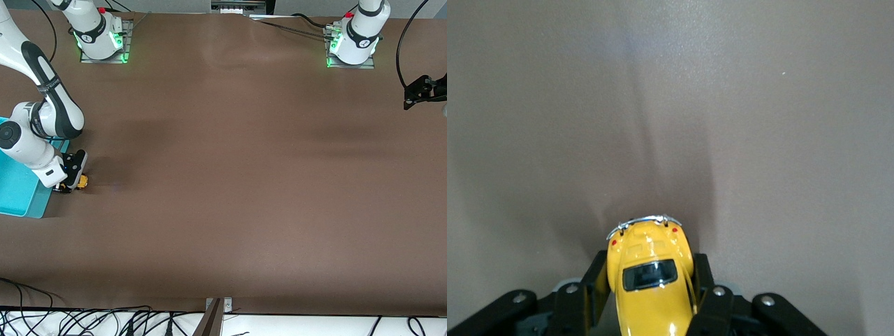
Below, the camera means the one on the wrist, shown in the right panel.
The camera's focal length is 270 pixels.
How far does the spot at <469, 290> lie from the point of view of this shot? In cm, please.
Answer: Close to 15.6 cm.
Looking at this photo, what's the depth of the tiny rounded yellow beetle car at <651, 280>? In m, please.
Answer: Approximately 0.125 m.
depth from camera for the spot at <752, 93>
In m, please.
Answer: It's about 0.156 m away.
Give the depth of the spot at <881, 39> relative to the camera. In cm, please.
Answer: About 15.8 cm.
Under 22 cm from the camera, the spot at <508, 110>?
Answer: yes
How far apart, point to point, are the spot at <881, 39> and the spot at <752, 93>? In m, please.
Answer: My estimate is 0.083 m.
